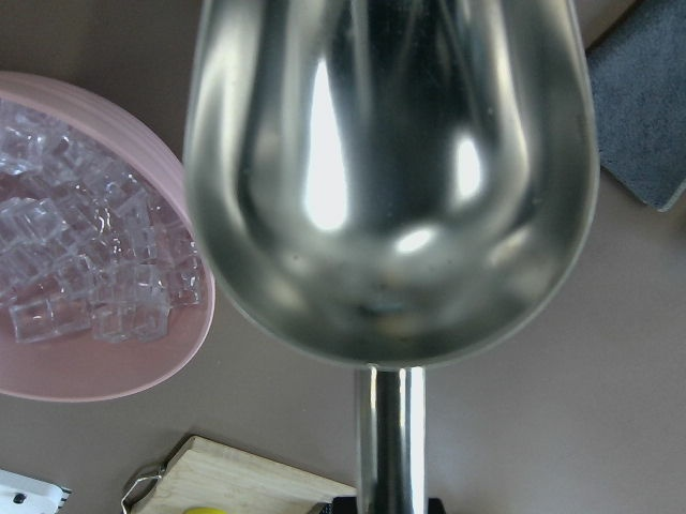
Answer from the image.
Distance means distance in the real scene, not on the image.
**Question:** Distance, point (145, 354) to point (604, 177)? Round it. Write numbers in words.
**Answer:** Thirty-three centimetres

**Question:** Distance, point (107, 175) to point (612, 317)? Round it. Write numbers in words.
**Answer:** Thirty-nine centimetres

**Question:** Distance, point (177, 315) to point (604, 41)? Round it. Write numbers in words.
**Answer:** Thirty centimetres

